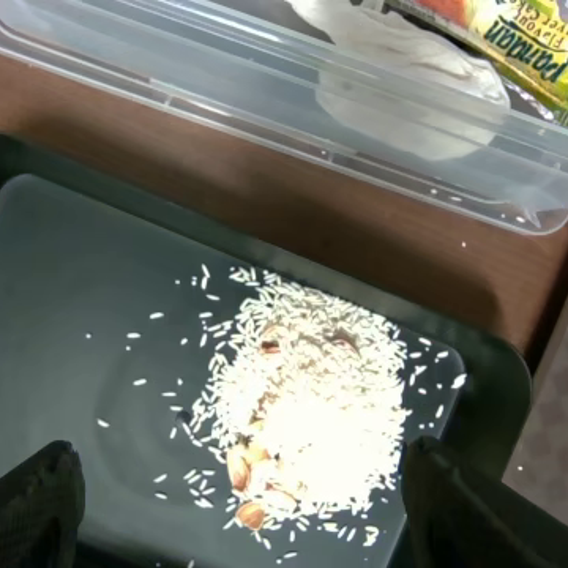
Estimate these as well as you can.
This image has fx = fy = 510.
Q: What's the planar correction from the current tool axis to the snack wrapper? Round it. Write numbers in words.
A: Six inches right, then three inches up
Q: how far do the fingers have to go forward to get to the snack wrapper
Round it. Write numbers in words.
A: Eight inches
